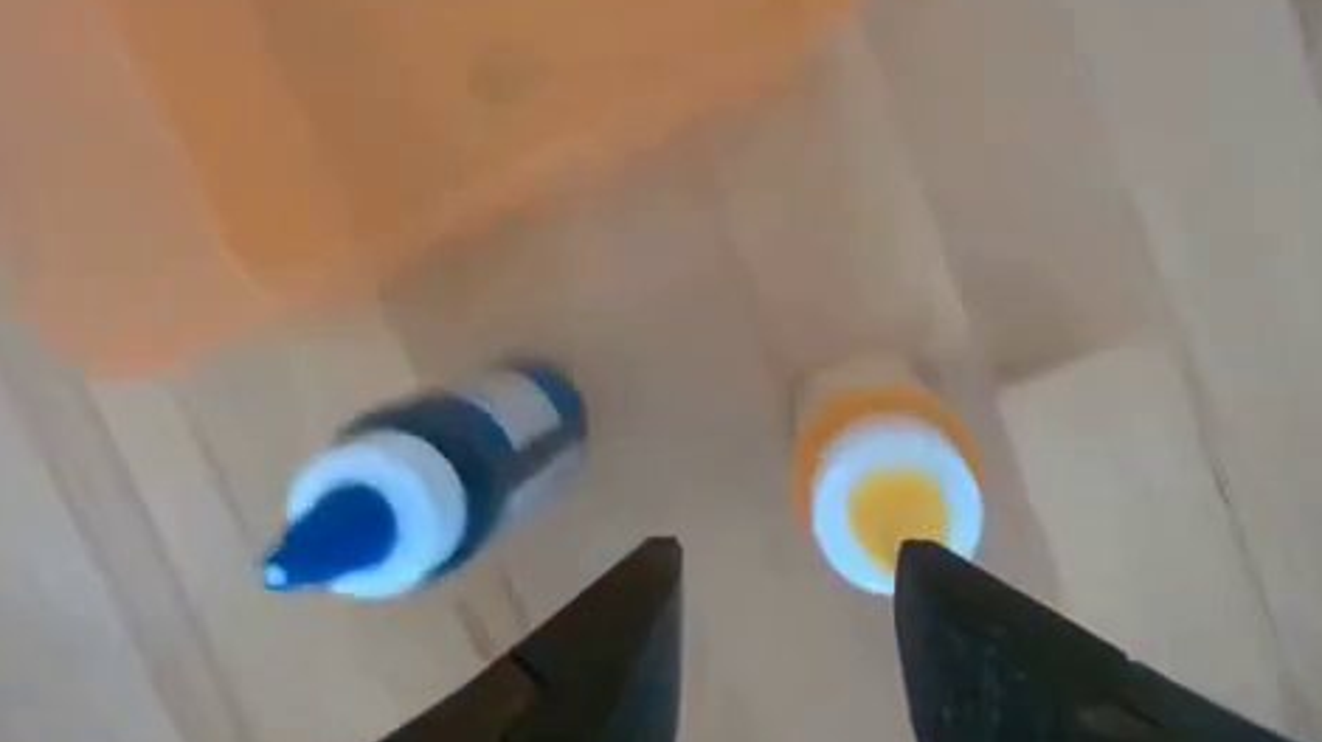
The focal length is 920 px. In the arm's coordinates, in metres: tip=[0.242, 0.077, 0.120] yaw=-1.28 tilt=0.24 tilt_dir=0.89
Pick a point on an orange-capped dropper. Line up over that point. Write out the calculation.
Orange-capped dropper: pixel (884, 470)
Going straight down, the gripper lands at: (814, 498)
Error right in the picture ~ 0.011 m
Error up in the picture ~ 0.005 m
Picture right, in the arm's axes = (cos(yaw), sin(yaw)) = (cos(-1.28), sin(-1.28)) = (0.287, -0.958)
Picture up, in the arm's axes = (-sin(yaw), cos(yaw)) = (0.958, 0.287)
Move = error right * picture right + error up * picture up = 0.011 * (0.287, -0.958) + 0.005 * (0.958, 0.287) = (0.008, -0.009) m
Target = tip + move = (0.242, 0.077) + (0.008, -0.009) = (0.250, 0.068) m
Distance to move = sqrt(0.008**2 + (-0.009)**2) = 0.012 m
Lined up before the move (within 0.02 m)? 0.012 < 0.02, so yes
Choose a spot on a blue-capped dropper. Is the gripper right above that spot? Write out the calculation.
Blue-capped dropper: pixel (412, 490)
Going straight down, the gripper lands at: (814, 498)
Error right in the picture ~ -0.067 m
Error up in the picture ~ -0.001 m
Picture right, in the arm's axes = (cos(yaw), sin(yaw)) = (cos(-1.28), sin(-1.28)) = (0.287, -0.958)
Picture up, in the arm's axes = (-sin(yaw), cos(yaw)) = (0.958, 0.287)
Move = error right * picture right + error up * picture up = -0.067 * (0.287, -0.958) + (-0.001) * (0.958, 0.287) = (-0.020, 0.064) m
Target = tip + move = (0.242, 0.077) + (-0.020, 0.064) = (0.222, 0.141) m
Distance to move = sqrt((-0.020)**2 + 0.064**2) = 0.067 m
Lined up (within 0.02 m)? 0.067 >= 0.02, so no
